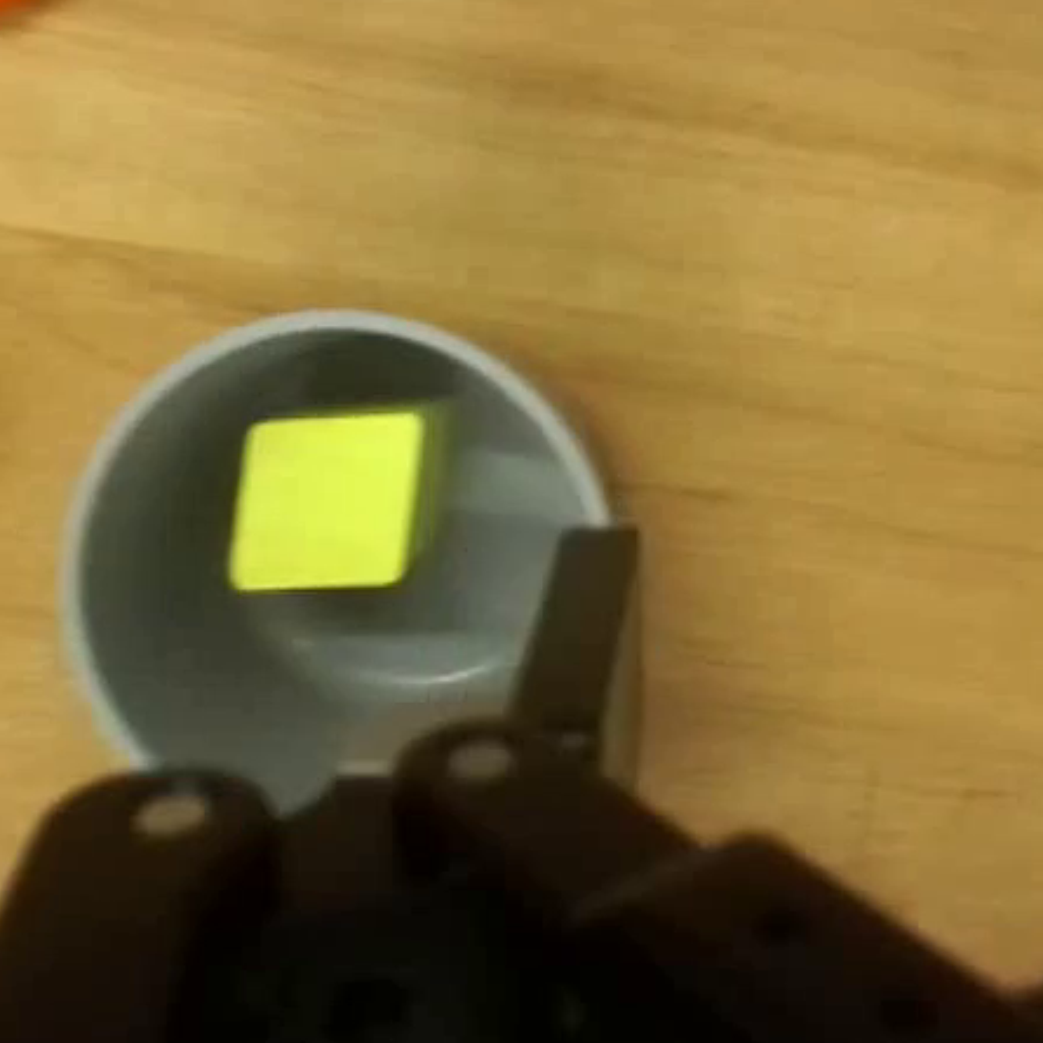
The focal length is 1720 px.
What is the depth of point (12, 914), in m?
0.10
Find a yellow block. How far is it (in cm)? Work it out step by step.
Location: (334, 485)
Endpoints: (235, 503), (435, 495)
Apparent size = √((435 − 235)² + (503 − 495)²) = 200 px
True size ≈ 3.2 cm
Distance from the camera = focal length × true size / apparent size = 1720 × 3.2 / 200 = 27.5 cm
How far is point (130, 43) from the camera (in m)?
0.31
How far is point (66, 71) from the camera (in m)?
0.31
